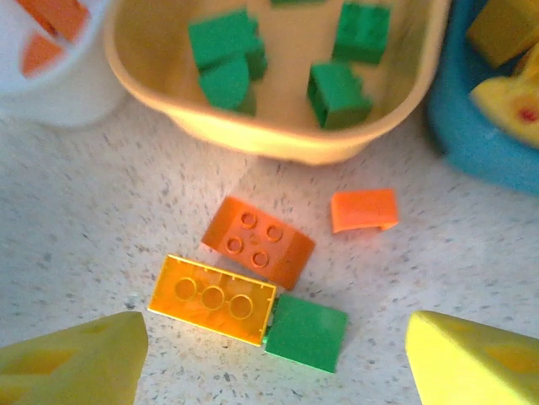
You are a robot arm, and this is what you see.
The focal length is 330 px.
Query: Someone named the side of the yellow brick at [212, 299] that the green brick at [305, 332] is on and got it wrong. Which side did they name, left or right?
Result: left
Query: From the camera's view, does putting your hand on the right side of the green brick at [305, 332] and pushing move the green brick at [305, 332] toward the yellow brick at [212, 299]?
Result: yes
